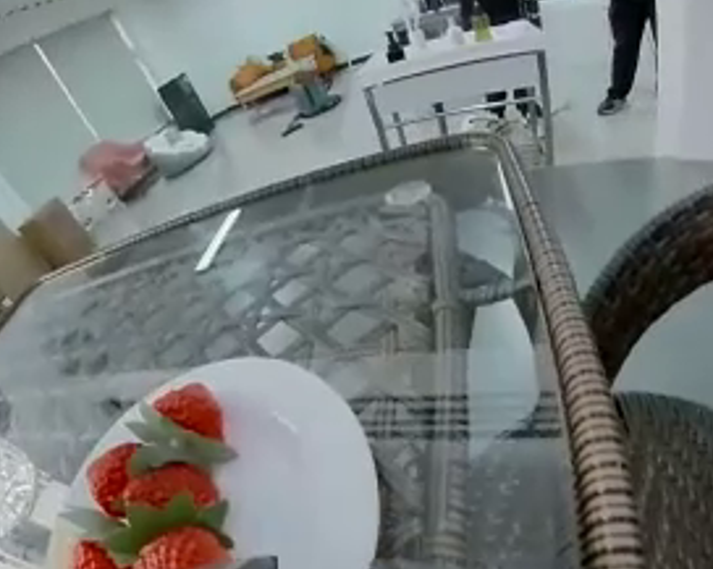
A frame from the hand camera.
point x=546, y=559 or the plate @ x=281, y=468 farther away: The plate @ x=281, y=468
point x=588, y=93 / point x=470, y=268 distance: 3.159 metres
point x=43, y=166 range from camera: 3.609 metres
